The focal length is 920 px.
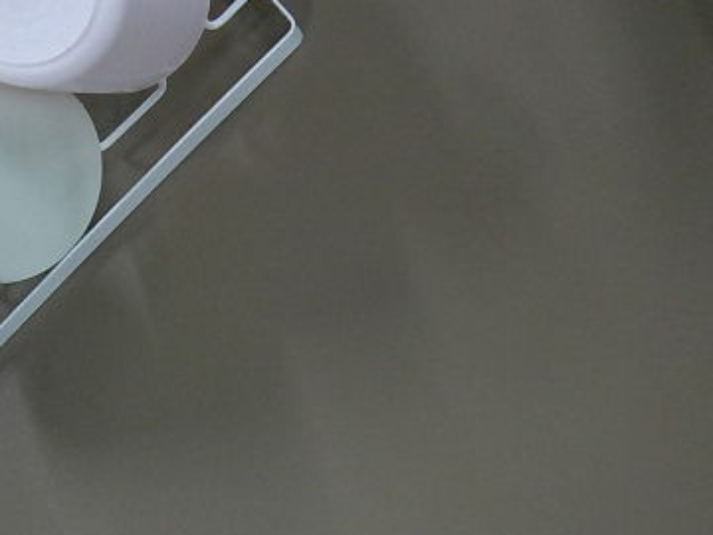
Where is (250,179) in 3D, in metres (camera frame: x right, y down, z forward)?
(-0.046, -0.038, 0.404)

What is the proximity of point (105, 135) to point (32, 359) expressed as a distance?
106mm

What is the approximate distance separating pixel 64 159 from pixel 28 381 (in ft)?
0.48

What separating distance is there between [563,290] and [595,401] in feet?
0.15

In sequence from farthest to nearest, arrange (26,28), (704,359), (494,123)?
(494,123), (704,359), (26,28)

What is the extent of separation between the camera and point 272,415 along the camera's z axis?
1.284 feet

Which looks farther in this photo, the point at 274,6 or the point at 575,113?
the point at 274,6

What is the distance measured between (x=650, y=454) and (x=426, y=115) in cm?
16.5

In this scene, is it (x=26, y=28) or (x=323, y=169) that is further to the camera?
(x=323, y=169)

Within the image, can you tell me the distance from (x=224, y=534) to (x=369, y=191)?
16.0cm

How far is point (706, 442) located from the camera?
358mm

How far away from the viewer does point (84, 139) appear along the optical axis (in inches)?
12.46

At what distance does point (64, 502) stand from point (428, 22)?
10.34 inches

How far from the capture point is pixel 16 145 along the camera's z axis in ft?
0.94

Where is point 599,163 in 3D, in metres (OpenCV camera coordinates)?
(0.098, -0.042, 0.379)

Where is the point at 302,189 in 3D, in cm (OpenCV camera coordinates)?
(-2.3, -3.3, 39.9)

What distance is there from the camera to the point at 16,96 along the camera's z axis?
28.8cm

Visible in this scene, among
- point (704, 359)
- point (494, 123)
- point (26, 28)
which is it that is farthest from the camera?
point (494, 123)

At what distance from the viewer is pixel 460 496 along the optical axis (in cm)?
37.3

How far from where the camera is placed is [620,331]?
1.211 ft

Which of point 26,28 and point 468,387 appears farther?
point 468,387

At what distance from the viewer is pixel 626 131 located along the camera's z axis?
1.243 feet

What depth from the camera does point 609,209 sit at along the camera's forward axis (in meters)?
0.38
